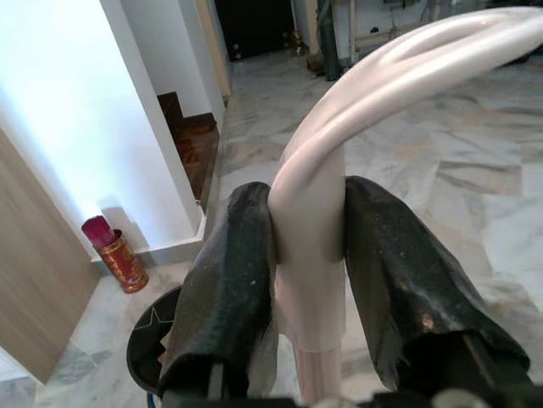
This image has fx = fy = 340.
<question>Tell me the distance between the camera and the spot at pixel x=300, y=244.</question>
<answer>approximately 8.3 centimetres</answer>
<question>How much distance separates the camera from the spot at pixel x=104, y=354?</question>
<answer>approximately 104.9 centimetres</answer>
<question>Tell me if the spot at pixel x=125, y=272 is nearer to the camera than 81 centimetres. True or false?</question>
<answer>false</answer>
